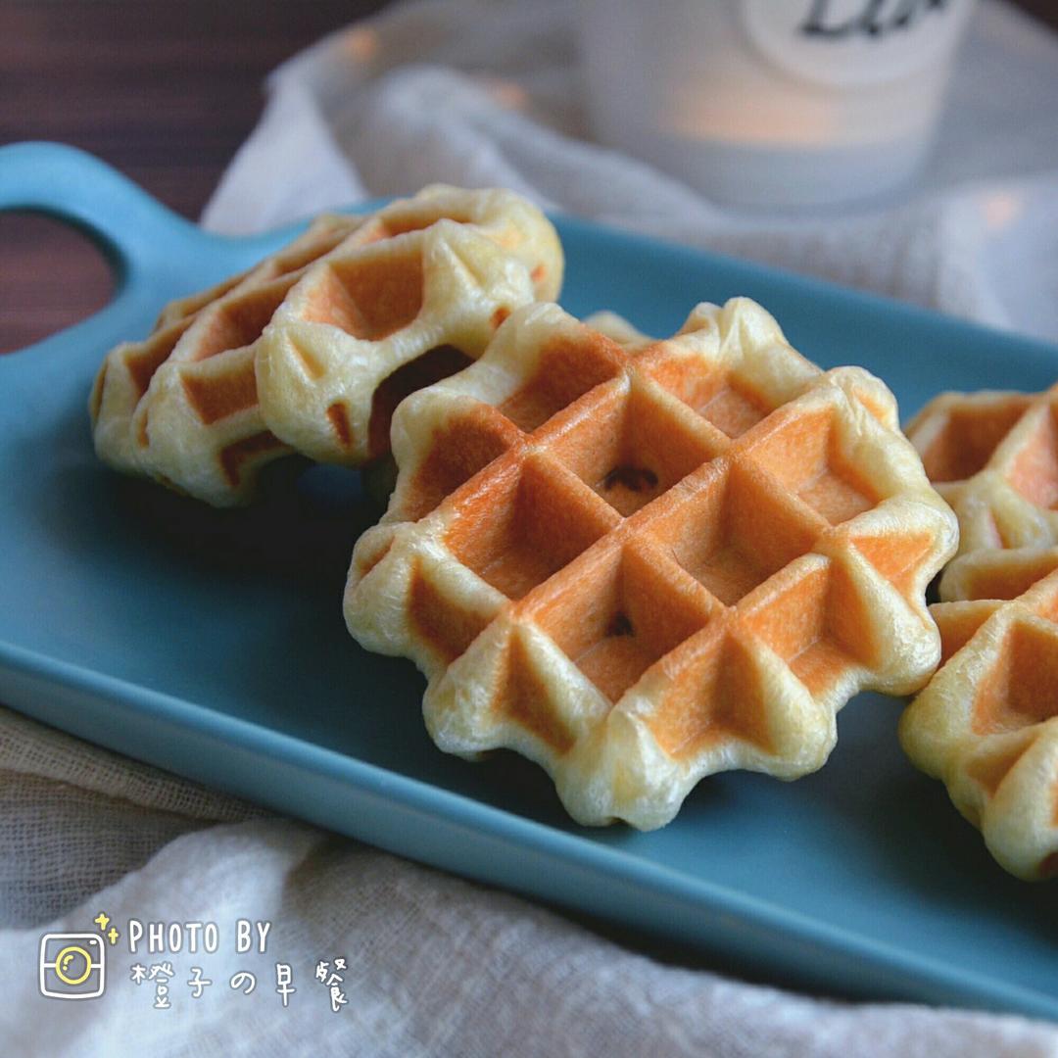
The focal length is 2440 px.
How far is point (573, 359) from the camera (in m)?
0.402
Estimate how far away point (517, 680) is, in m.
0.371
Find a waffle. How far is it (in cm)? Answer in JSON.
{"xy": [649, 553], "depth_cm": 37.6}
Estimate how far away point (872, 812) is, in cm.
38.2
